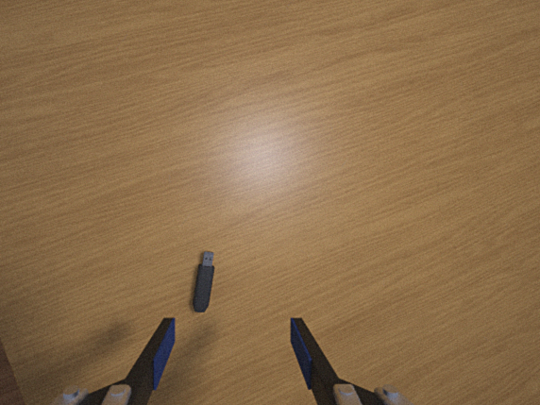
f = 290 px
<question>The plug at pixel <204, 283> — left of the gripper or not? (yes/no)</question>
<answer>yes</answer>
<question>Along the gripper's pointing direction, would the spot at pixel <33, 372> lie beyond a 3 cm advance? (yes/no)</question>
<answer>yes</answer>
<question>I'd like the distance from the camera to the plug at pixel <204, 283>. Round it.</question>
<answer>around 24 cm</answer>
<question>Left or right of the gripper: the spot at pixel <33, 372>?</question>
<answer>left</answer>
